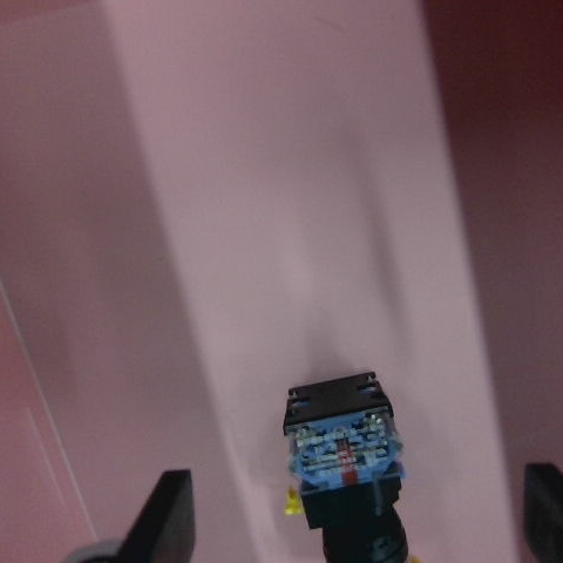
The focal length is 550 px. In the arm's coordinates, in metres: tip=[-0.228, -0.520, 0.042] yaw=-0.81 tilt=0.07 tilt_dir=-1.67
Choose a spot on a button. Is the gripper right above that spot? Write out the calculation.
Button: at (343, 463)
Spot straight below the gripper: (351, 467)
Error right in the image ≈ -0.003 m
Error up in the image ≈ 0.001 m
Image right, in the arm's axes = (cos(yaw), sin(yaw)) = (cos(-0.81), sin(-0.81)) = (0.689, -0.724)
Image up, in the arm's axes = (-sin(yaw), cos(yaw)) = (0.724, 0.689)
Move = error right · image right + error up · image up = -0.003 · (0.689, -0.724) + 0.001 · (0.724, 0.689) = (-0.001, 0.003) m
New position = tip + move = (-0.228, -0.520) + (-0.001, 0.003) = (-0.229, -0.517) m
Length of the move = √((-0.001)² + 0.003²) = 0.003 m
Lined up (within 0.02 m)? 0.003 < 0.02, so yes
